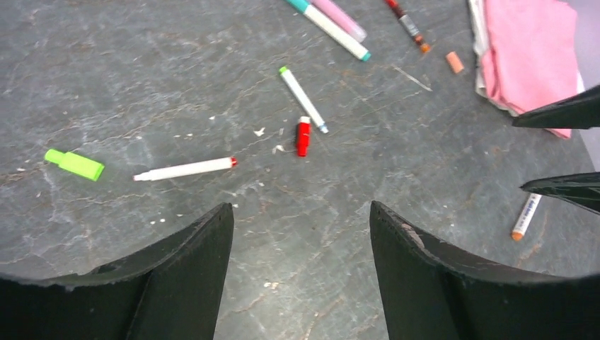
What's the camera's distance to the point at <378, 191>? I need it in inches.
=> Approximately 13.5 in
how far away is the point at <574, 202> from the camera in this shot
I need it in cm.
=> Approximately 23.3 cm
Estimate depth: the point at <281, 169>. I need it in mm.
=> Approximately 300 mm
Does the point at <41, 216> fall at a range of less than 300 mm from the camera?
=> Yes
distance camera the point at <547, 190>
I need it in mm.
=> Approximately 229 mm
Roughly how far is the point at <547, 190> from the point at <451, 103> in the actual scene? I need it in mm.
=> Approximately 226 mm
